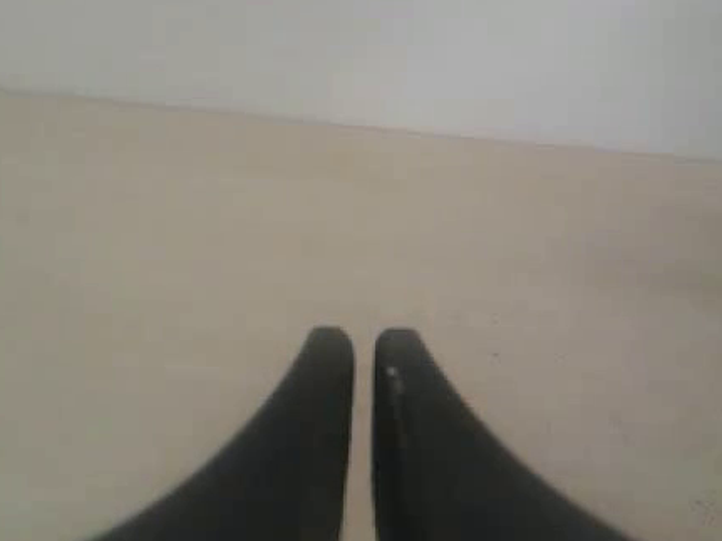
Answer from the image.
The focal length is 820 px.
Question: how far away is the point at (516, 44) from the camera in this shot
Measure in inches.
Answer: 22.6 inches

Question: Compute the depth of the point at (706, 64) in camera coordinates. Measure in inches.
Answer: 22.7 inches

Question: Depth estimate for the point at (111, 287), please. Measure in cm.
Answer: 44.4 centimeters

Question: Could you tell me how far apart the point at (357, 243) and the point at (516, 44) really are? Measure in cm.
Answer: 20.3 centimeters

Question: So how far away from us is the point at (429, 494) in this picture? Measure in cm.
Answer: 7.8 centimeters

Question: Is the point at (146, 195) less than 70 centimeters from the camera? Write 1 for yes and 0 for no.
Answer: 1

